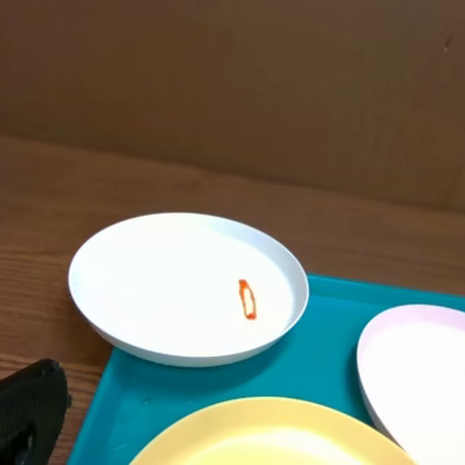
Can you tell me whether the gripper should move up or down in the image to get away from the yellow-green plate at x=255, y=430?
up
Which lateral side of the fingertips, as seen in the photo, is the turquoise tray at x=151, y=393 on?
left
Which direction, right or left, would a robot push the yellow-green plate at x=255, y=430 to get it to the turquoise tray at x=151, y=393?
left
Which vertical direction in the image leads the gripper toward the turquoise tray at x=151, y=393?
down
